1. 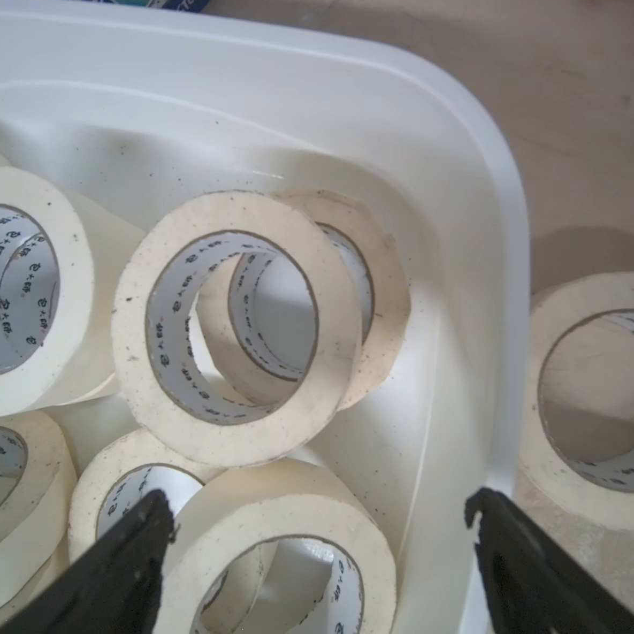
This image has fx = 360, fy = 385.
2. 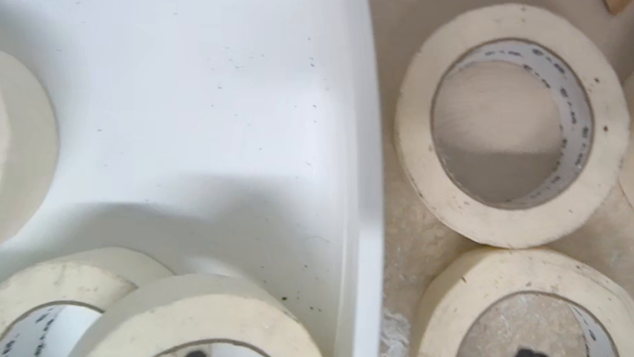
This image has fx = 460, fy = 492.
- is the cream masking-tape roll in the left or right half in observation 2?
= right
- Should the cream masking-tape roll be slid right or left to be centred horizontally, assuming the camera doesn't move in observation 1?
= right
